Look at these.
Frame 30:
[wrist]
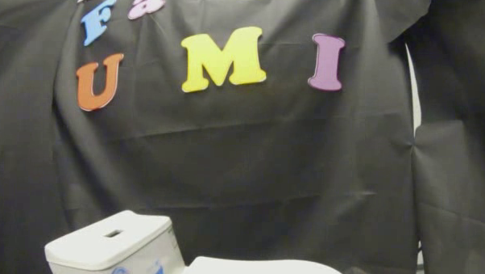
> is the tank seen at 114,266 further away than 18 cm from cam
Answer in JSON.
{"estimate": true}
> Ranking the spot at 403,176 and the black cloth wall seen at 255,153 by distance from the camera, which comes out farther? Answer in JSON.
{"estimate": "black cloth wall seen at 255,153"}
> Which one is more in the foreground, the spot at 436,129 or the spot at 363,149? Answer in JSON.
{"estimate": "spot at 436,129"}
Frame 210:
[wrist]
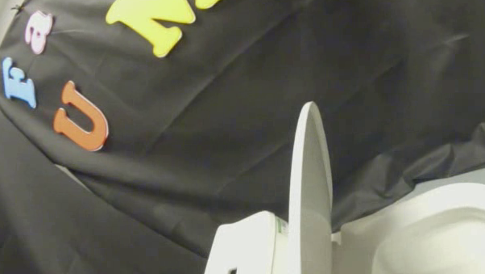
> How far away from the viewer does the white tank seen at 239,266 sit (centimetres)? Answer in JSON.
{"estimate_cm": 47.8}
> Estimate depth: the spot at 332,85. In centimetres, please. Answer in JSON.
{"estimate_cm": 88.9}
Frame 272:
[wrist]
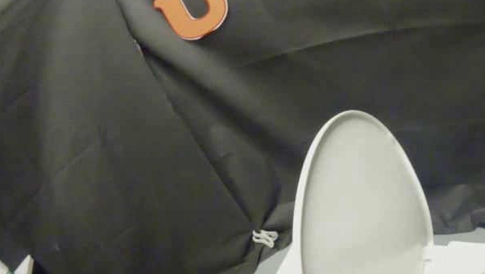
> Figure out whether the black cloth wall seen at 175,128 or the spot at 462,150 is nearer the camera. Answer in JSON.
{"estimate": "spot at 462,150"}
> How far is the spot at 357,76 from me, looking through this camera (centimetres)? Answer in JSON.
{"estimate_cm": 80.6}
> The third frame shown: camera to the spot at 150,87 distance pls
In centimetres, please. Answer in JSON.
{"estimate_cm": 120.0}
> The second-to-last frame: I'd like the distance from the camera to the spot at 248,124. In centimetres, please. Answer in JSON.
{"estimate_cm": 102.1}
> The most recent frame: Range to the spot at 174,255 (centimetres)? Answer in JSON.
{"estimate_cm": 100.4}
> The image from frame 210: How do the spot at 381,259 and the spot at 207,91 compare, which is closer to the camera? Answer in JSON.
{"estimate": "spot at 381,259"}
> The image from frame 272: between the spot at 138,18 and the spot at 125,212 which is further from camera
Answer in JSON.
{"estimate": "spot at 138,18"}
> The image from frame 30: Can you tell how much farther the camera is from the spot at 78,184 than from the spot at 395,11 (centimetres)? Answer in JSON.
{"estimate_cm": 46.7}
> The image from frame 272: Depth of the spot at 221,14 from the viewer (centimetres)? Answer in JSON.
{"estimate_cm": 94.9}
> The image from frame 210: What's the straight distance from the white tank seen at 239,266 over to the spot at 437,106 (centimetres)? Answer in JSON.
{"estimate_cm": 97.6}
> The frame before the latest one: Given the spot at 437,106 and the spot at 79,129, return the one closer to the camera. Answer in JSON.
{"estimate": "spot at 437,106"}
